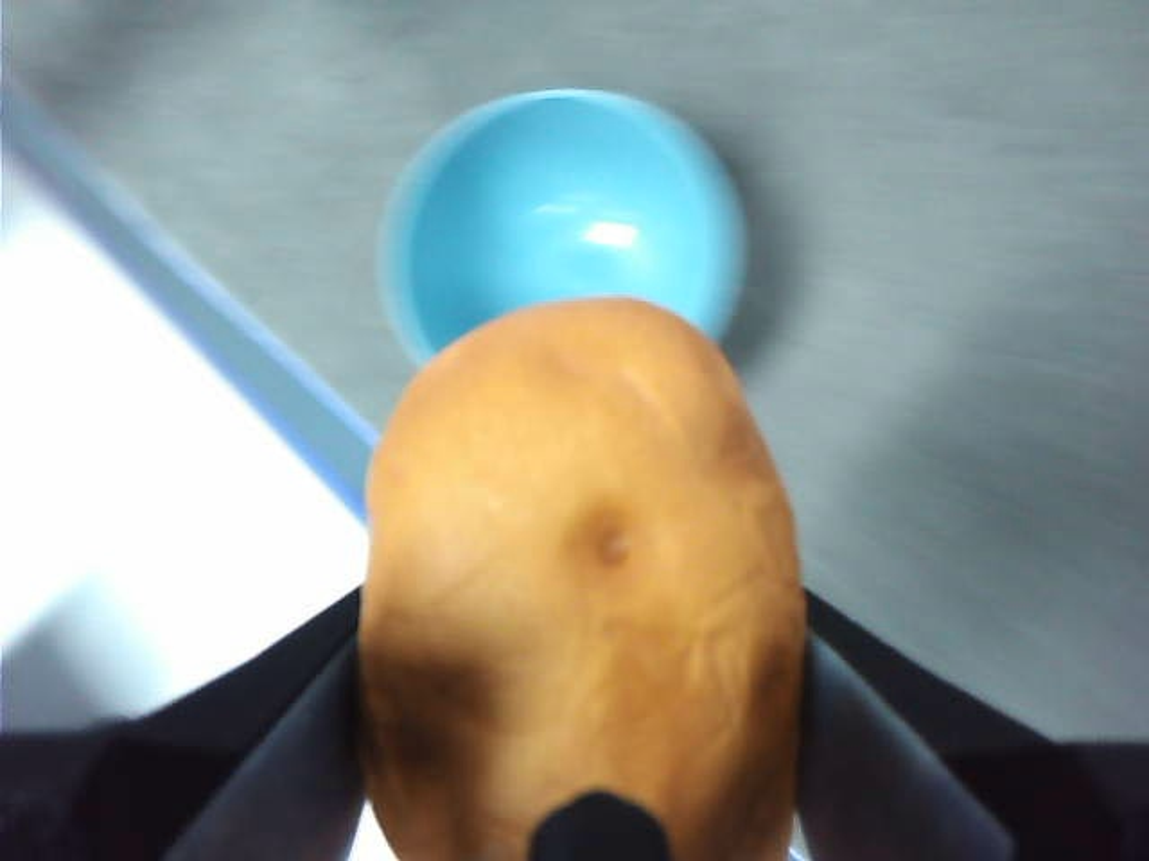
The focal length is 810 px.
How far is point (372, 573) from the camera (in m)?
0.096
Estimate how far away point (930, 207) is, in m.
0.313
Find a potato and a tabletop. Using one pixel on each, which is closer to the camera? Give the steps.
Potato: at (578, 594), depth ≈ 8.5 cm
Tabletop: at (952, 269), depth ≈ 30.9 cm
Depths: 8.5 < 30.9
Closer to the camera: potato
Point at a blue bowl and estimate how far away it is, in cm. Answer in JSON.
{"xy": [561, 216], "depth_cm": 33.0}
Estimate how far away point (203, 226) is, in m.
0.377
